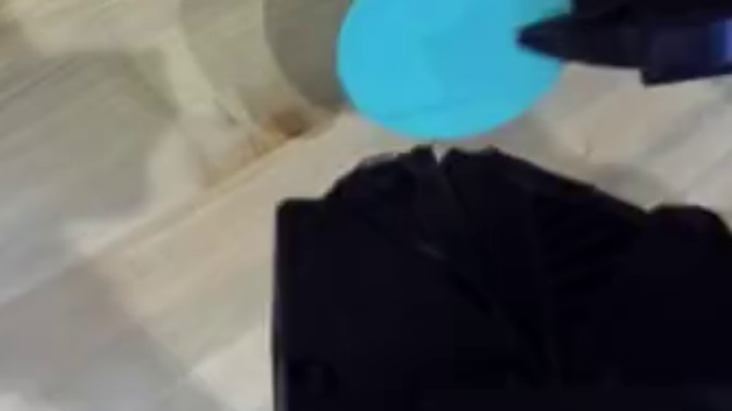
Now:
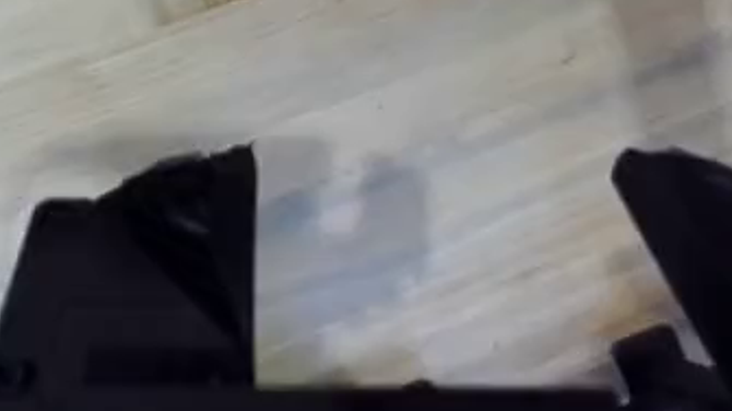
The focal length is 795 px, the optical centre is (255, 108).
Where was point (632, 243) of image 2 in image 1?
hidden
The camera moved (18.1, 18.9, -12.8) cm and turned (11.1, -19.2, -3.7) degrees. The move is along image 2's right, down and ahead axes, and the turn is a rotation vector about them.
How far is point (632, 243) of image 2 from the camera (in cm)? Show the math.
Match in image 1: hidden, so can't triangulate
Depth ~ 56.7 cm
